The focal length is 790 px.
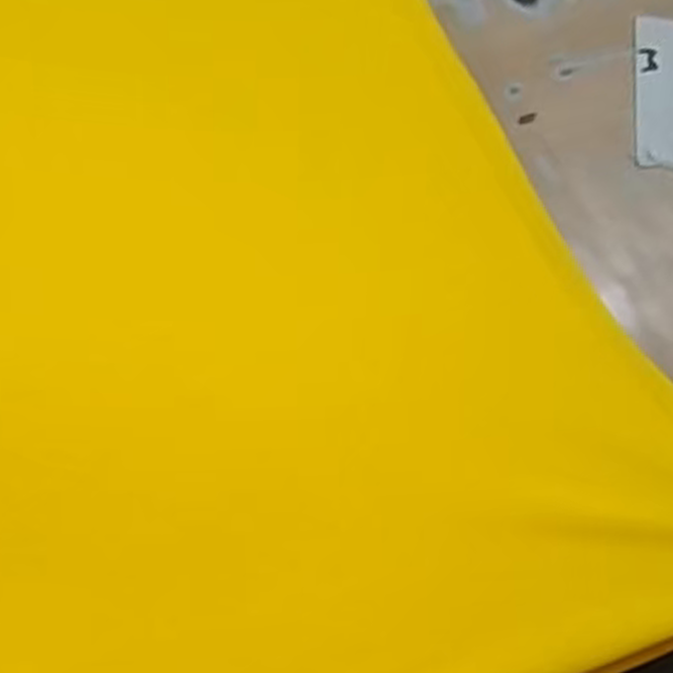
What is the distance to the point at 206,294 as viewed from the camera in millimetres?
713

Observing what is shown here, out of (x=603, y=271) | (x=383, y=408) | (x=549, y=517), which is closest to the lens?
(x=549, y=517)

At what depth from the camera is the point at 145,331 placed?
696mm

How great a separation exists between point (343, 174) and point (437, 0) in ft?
1.059

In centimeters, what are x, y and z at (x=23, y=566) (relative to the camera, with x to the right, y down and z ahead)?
(-25.9, 18.9, 61.4)

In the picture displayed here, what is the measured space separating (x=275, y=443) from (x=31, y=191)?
0.290 m

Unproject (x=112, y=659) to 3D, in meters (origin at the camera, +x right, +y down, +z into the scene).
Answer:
(-0.192, 0.275, 0.625)

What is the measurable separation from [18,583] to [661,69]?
2.737 feet

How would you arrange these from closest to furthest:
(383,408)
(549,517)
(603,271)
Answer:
(549,517), (383,408), (603,271)

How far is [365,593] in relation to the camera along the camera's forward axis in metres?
0.675

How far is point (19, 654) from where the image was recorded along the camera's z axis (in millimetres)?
587

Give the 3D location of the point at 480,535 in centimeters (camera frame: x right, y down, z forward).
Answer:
(12.1, 17.0, 65.9)

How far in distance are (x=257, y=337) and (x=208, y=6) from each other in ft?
0.931

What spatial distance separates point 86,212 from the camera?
680mm

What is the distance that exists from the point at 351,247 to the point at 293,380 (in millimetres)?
124

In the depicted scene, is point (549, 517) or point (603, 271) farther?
point (603, 271)

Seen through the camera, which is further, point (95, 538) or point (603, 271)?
point (603, 271)

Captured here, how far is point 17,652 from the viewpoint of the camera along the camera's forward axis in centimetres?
58.7

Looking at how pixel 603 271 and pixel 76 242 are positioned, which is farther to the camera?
pixel 603 271

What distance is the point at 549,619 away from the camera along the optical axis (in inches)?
24.04

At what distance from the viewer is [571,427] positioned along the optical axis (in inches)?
25.02

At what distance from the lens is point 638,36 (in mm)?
966

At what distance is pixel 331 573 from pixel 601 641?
0.231m
